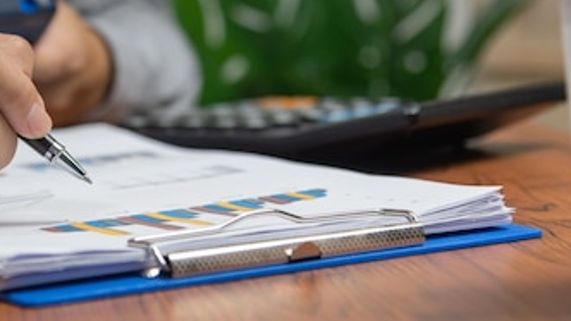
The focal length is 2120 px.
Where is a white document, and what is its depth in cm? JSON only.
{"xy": [155, 201], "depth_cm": 82.6}
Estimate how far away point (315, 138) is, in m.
0.961
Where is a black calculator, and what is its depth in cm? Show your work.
Pixel: (351, 122)
Endpoints: (124, 126), (564, 98)
Size in pixels = sqrt((564 - 124)^2 + (126 - 98)^2) = 441 px
Real size ≈ 20.8 cm
Depth = focal length * real size / size in pixels = 2120 * 20.8 / 441 = 100.0 cm
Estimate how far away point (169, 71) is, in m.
1.309
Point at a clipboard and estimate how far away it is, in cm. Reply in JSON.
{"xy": [241, 256], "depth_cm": 75.3}
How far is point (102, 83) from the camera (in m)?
1.214
